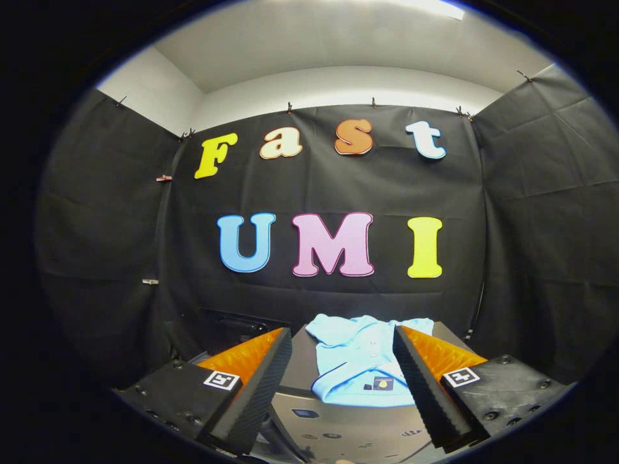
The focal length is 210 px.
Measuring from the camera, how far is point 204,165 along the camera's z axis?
45.41 inches

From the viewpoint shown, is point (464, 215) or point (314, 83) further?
point (314, 83)

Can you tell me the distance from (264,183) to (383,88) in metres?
1.119

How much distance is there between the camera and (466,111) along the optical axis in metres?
0.884

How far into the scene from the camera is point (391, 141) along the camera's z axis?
918 mm

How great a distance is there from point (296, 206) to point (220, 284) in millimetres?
591

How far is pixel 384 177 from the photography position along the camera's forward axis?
89.3 cm

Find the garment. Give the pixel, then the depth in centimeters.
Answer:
(358,360), 29.8 centimeters

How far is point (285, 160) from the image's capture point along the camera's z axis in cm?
102.4

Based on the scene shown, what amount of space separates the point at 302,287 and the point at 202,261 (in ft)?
1.873

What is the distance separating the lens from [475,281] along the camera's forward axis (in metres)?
0.710

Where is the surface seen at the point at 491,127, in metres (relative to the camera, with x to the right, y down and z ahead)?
(0.894, -0.652, 0.643)

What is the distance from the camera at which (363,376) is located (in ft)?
0.788

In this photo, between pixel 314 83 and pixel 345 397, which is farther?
pixel 314 83

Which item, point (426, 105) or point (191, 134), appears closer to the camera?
point (426, 105)

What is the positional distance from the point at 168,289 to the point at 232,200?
74.5 centimetres

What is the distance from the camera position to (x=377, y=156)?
3.021ft

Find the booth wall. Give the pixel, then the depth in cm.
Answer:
(338, 187), 93.6 cm

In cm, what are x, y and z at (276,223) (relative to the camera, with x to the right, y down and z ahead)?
(-15.2, -4.7, 97.4)
